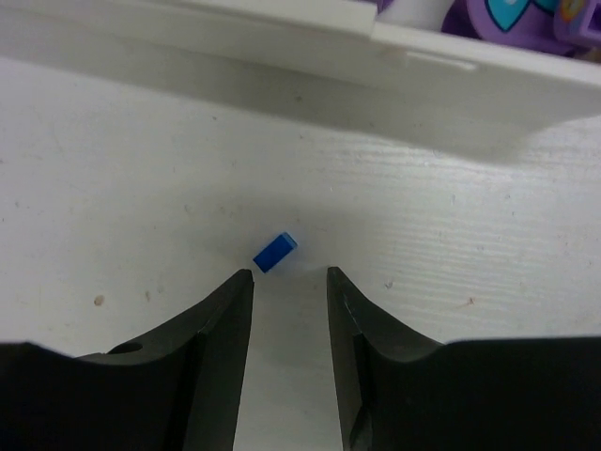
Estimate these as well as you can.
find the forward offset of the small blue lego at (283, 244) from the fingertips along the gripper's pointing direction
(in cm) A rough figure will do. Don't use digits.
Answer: One centimetre
